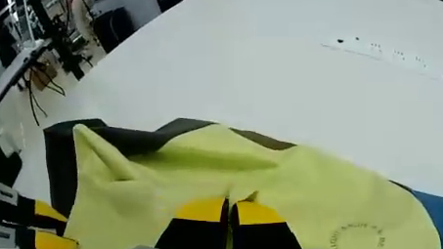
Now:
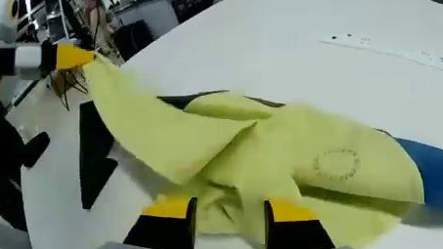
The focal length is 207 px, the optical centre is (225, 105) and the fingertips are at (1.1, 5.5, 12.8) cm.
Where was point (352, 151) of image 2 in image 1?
[376, 227]
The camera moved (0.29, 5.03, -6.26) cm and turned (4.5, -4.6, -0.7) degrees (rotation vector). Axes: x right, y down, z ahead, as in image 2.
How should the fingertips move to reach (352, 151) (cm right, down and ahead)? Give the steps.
Same point in image 1: (376, 227)
Lens distortion: too large to triangulate
Depth by eye ~ 13.7 cm
Right of the camera ~ 10.0 cm
Down from the camera ~ 3.6 cm
Offset = (right, down, depth) - fingertips = (10.0, 3.6, 13.7) - (1.1, 5.5, 12.8) = (8.9, -1.9, 0.9) cm
If I closed now, would that point be between the fingertips? no
